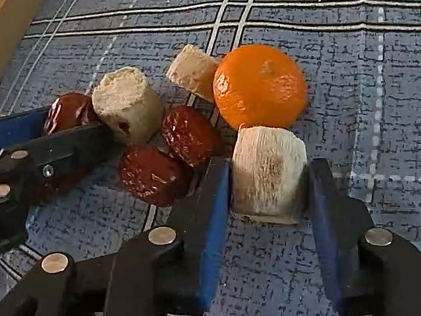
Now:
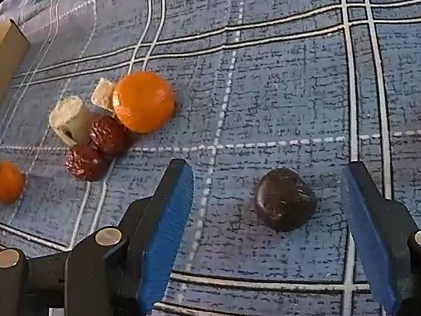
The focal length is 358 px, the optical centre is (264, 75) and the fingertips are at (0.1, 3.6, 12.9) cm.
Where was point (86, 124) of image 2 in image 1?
[153, 115]
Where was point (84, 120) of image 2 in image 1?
[150, 107]
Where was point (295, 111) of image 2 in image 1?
out of view
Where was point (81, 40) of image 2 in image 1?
out of view
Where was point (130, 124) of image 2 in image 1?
[242, 125]
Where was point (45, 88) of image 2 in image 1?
[77, 45]
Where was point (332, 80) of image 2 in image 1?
out of view
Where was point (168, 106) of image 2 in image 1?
[300, 103]
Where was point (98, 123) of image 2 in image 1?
[179, 118]
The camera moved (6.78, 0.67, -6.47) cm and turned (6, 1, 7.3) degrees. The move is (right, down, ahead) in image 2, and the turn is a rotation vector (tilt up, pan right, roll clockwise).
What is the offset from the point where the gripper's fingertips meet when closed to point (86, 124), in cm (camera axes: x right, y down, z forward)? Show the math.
In image 1: (153, 115)
Lens distortion: too large to triangulate
Depth by eye ≈ 21.2 cm
Right of the camera ≈ -11.7 cm
Down from the camera ≈ 3.2 cm
From the fingertips = (right, down, depth) - fingertips = (-11.7, 3.2, 21.2) - (0.1, 3.6, 12.9) = (-11.8, -0.4, 8.3) cm
Is that point where the fingertips would close? no
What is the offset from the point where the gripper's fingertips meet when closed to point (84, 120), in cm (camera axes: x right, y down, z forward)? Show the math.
In image 1: (150, 107)
Lens distortion: too large to triangulate
Depth by eye ≈ 21.1 cm
Right of the camera ≈ -11.7 cm
Down from the camera ≈ 2.9 cm
From the fingertips = (right, down, depth) - fingertips = (-11.7, 2.9, 21.1) - (0.1, 3.6, 12.9) = (-11.8, -0.7, 8.2) cm
Is that point where the fingertips would close? no
